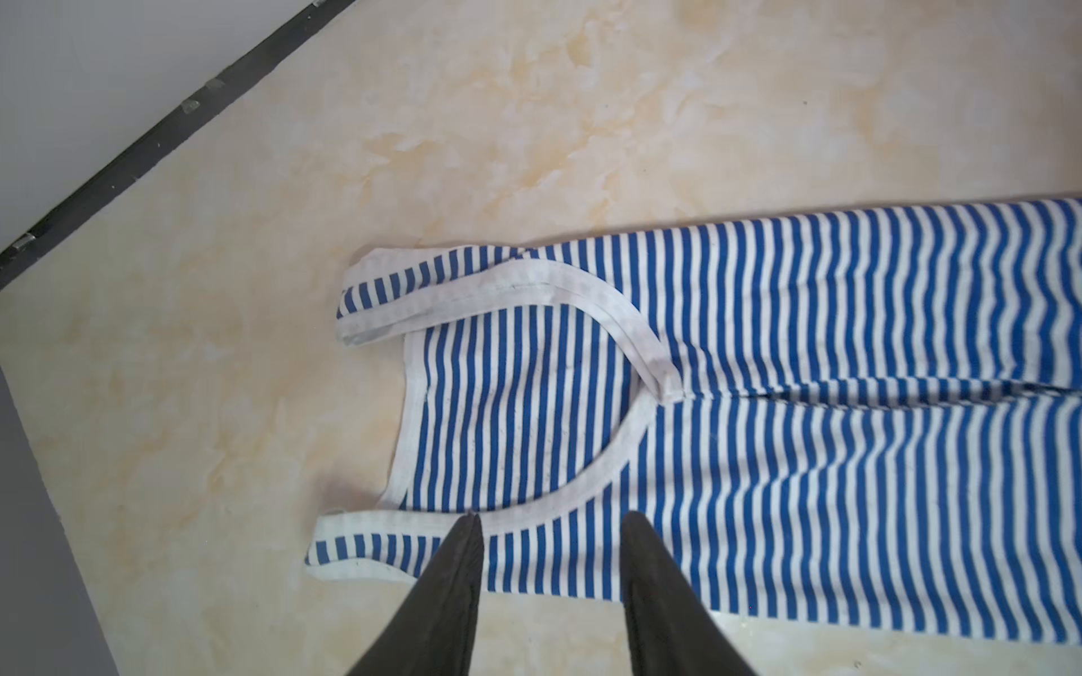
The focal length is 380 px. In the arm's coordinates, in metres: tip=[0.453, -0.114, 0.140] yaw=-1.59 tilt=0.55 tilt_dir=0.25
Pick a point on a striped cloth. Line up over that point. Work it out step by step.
Striped cloth: pixel (809, 386)
Going straight down, the gripper lands at: (578, 434)
Offset right in the picture ~ 0.123 m
Offset up in the picture ~ 0.027 m
Picture right, in the arm's axes = (cos(yaw), sin(yaw)) = (cos(-1.59), sin(-1.59)) = (-0.019, -1.000)
Picture up, in the arm's axes = (-sin(yaw), cos(yaw)) = (1.000, -0.019)
Move = offset right * picture right + offset up * picture up = 0.123 * (-0.019, -1.000) + 0.027 * (1.000, -0.019) = (0.025, -0.124) m
Goal = tip + move = (0.453, -0.114) + (0.025, -0.124) = (0.478, -0.238) m
Distance to move = sqrt(0.025**2 + (-0.124)**2) = 0.126 m
Lined up before the move (within 0.02 m)? 0.126 >= 0.02, so no
